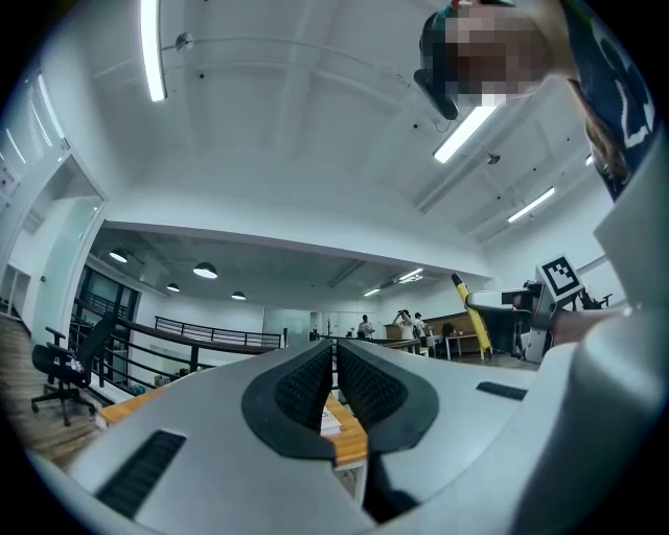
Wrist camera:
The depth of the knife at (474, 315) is 21 cm.
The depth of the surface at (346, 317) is 728 cm.
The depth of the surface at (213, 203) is 164 cm.
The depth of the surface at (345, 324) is 714 cm.
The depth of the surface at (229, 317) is 628 cm.
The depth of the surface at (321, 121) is 185 cm.
